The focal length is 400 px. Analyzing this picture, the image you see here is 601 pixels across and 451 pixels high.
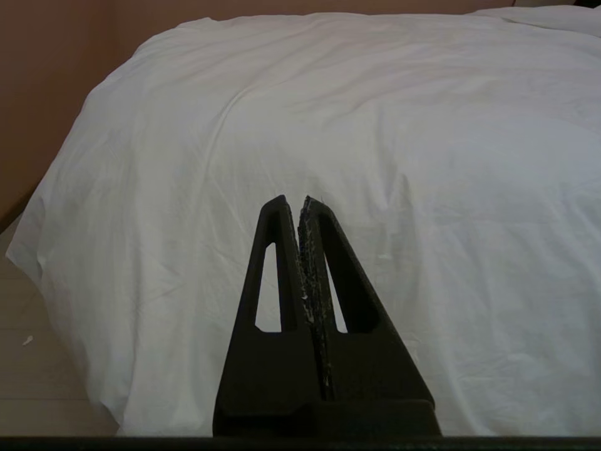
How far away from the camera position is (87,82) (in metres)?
1.952

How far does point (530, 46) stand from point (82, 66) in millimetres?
1881

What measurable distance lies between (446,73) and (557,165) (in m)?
0.342

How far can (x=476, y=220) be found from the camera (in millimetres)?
471

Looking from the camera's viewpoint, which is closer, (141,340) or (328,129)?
(141,340)

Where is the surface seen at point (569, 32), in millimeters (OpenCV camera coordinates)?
(806, -582, 1287)

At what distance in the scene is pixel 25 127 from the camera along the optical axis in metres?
1.455

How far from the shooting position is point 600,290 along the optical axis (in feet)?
1.609

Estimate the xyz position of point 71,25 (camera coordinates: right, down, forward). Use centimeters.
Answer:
(-106.3, -92.6, 179.5)

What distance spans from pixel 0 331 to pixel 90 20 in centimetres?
169.7

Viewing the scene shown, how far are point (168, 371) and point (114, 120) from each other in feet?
1.074

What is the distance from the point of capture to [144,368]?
0.406 meters

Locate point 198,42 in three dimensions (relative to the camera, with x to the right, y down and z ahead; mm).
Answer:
(-209, -375, 817)

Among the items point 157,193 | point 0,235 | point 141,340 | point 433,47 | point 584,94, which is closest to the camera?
point 141,340

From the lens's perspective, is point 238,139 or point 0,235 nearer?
point 238,139

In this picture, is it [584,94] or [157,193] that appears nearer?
[157,193]

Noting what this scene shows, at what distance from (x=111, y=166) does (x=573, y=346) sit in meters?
0.591

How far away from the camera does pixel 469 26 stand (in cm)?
142.5

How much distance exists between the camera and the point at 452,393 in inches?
18.72

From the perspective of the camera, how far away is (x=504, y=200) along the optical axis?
0.473 metres

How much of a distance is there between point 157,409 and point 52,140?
161.7 centimetres

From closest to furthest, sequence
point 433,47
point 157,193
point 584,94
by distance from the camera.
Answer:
point 157,193 → point 584,94 → point 433,47

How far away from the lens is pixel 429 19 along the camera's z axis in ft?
5.413
